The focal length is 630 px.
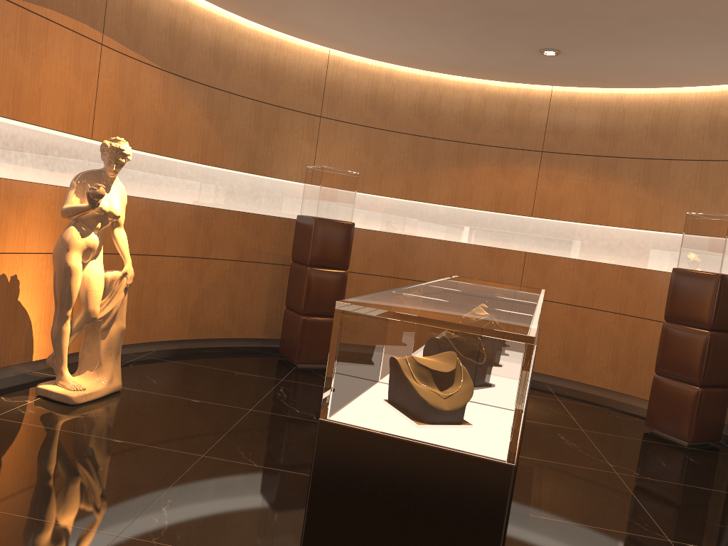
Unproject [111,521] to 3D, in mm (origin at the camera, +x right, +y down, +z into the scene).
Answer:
(-1130, 1114, 2827)

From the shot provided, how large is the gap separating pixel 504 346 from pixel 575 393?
553 cm

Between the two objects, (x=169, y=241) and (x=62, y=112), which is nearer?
(x=62, y=112)

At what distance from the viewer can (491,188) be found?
7299 millimetres

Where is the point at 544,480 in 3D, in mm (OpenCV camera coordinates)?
(1171, 1351, 4096)

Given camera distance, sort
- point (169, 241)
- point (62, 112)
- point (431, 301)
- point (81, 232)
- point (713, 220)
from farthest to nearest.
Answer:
point (169, 241)
point (713, 220)
point (62, 112)
point (81, 232)
point (431, 301)

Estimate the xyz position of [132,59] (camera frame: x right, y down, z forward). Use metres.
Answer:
(-1.95, -1.80, 5.30)

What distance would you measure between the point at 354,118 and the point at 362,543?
226 inches

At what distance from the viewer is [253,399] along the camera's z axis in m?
4.98

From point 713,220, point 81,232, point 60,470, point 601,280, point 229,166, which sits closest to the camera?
point 60,470

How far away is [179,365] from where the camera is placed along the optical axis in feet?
18.7

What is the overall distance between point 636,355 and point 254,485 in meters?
4.75

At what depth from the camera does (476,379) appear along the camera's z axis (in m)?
1.83

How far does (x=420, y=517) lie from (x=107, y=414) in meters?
2.96

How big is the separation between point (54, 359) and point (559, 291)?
5146 mm

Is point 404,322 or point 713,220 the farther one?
point 713,220

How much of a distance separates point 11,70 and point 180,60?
179 centimetres

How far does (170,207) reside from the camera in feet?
19.5

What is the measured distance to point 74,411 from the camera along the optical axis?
4.15 m

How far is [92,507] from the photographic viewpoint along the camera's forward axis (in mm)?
2930

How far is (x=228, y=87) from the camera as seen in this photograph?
20.5ft

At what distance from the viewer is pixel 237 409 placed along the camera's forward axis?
4660 millimetres

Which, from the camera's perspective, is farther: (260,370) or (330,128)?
(330,128)
